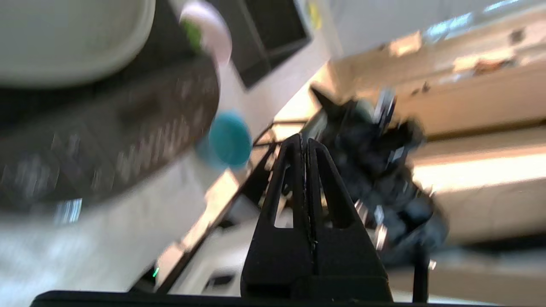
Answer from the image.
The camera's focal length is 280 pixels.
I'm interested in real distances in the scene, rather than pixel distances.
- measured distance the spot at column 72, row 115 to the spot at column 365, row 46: 110.7 centimetres
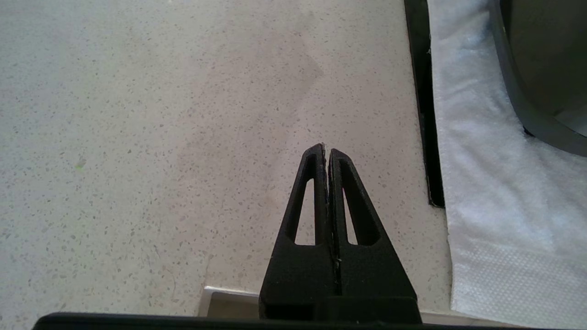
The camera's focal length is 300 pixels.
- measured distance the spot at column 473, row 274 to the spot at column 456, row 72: 26.3 centimetres
